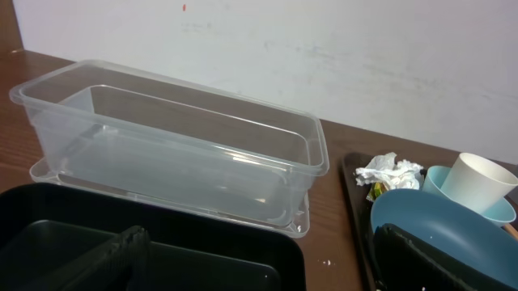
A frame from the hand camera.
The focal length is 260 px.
In the pointing direction, the distance still to close between the jaws and the white cup is 228mm.
To center on the light-blue dish at pixel (500, 213), the arm must translate right.
In the gripper's forward direction, the gap from the tips to the light-blue dish at pixel (500, 213) measures 220mm.
